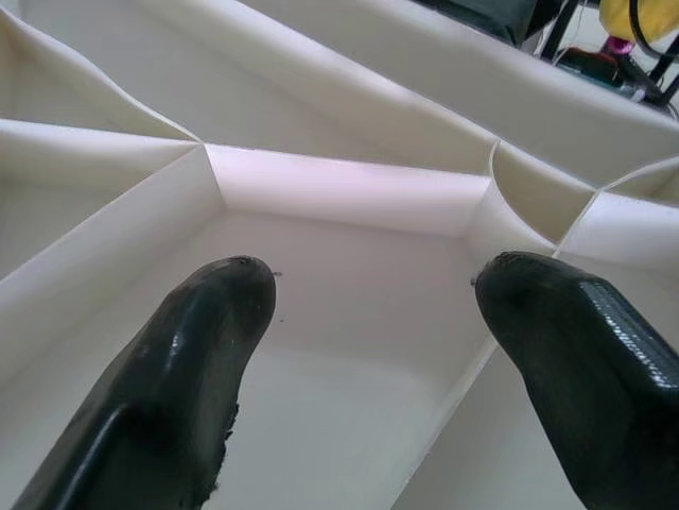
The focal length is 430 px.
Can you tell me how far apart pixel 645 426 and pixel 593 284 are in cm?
2.3

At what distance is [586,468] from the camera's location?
0.065 metres

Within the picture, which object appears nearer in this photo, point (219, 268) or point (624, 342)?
point (624, 342)

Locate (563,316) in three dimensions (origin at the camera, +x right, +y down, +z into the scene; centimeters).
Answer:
(3.6, 1.1, 6.9)

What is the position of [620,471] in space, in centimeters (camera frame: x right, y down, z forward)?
(4.0, 3.1, 6.0)

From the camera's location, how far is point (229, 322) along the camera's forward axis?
0.076m

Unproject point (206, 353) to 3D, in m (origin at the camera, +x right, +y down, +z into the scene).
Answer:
(-0.021, 0.016, 0.065)

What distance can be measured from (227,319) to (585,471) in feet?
0.206

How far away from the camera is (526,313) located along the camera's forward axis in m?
0.081

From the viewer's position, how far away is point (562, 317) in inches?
2.74

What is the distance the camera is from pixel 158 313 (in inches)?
2.79

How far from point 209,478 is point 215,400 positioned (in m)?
0.012

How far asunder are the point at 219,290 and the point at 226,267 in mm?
12

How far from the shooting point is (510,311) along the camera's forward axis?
0.283ft

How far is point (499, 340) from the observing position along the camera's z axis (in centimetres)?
9.2

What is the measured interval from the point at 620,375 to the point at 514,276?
0.030m

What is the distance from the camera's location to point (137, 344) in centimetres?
6.4

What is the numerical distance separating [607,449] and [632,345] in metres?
0.016

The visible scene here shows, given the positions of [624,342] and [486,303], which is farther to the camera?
[486,303]

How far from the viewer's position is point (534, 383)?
7.6 cm
